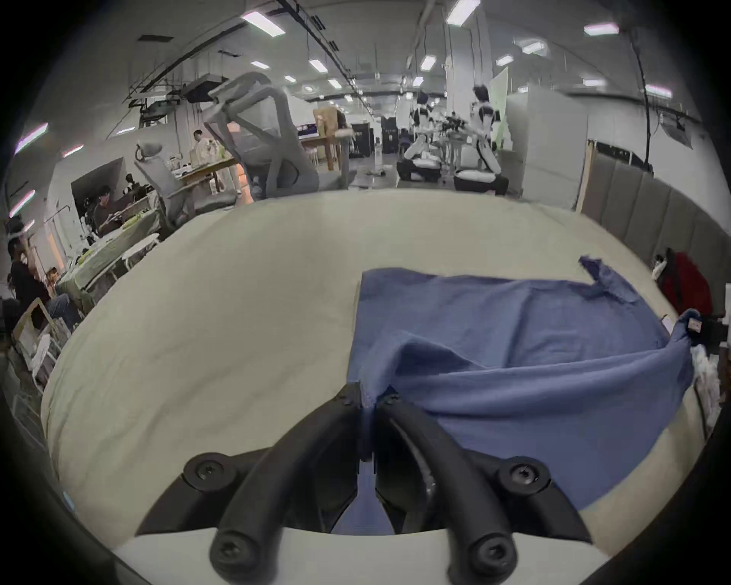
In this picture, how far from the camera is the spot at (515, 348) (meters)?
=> It's 0.198 m away.
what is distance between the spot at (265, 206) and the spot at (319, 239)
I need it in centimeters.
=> roughly 46.2 cm
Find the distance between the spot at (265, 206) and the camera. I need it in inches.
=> Looks like 28.8 in.
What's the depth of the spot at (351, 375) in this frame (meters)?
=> Roughly 0.195 m.
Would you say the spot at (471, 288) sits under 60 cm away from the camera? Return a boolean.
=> True
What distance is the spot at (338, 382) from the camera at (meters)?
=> Roughly 0.192 m.
